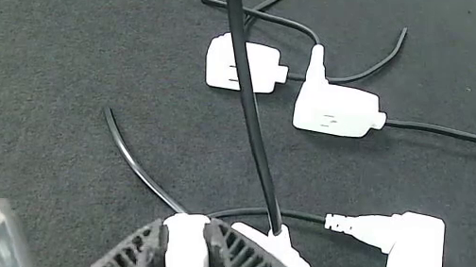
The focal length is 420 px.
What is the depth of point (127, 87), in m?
0.29
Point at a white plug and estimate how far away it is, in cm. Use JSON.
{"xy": [186, 264], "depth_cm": 11.8}
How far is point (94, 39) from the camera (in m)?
0.32
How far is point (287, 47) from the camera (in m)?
0.31
